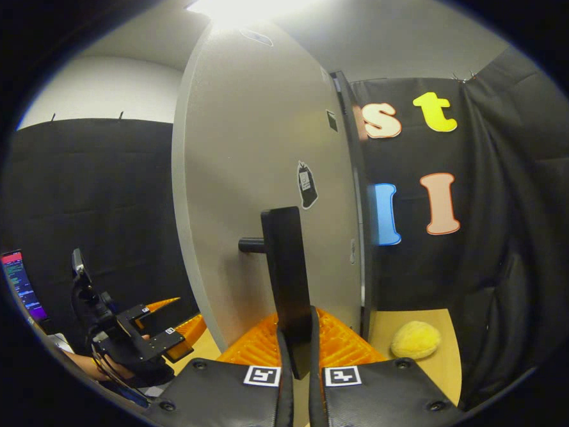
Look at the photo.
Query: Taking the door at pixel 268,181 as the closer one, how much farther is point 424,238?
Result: 61.5 centimetres
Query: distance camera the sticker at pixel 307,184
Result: 20.1 centimetres
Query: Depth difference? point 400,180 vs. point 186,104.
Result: 73.5 centimetres
